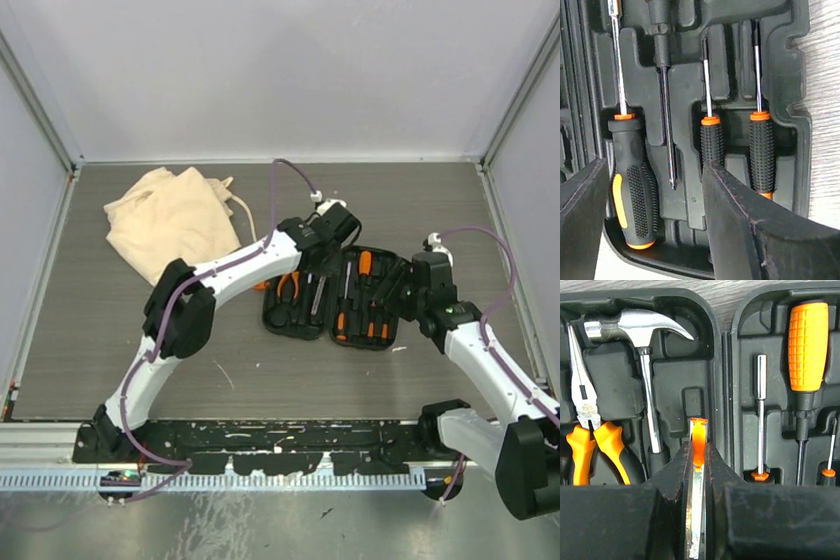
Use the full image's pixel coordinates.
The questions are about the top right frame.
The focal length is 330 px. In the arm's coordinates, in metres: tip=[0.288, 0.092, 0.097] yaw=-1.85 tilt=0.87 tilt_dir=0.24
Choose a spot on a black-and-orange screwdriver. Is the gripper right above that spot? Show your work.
Black-and-orange screwdriver: pixel (634, 199)
Where the gripper would land: (705, 144)
Error right in the image ≈ -0.051 m
Error up in the image ≈ -0.044 m
Image right, in the arm's axes = (cos(yaw), sin(yaw)) = (cos(-1.85), sin(-1.85)) = (-0.276, -0.961)
Image up, in the arm's axes = (-sin(yaw), cos(yaw)) = (0.961, -0.276)
Move = error right × image right + error up × image up = -0.051 × (-0.276, -0.961) + (-0.044) × (0.961, -0.276) = (-0.028, 0.061) m
New position = tip + move = (0.288, 0.092) + (-0.028, 0.061) = (0.260, 0.153) m
Distance to move = √((-0.028)² + 0.061²) = 0.067 m
Lined up (within 0.02 m)? 0.067 ≥ 0.02, so no
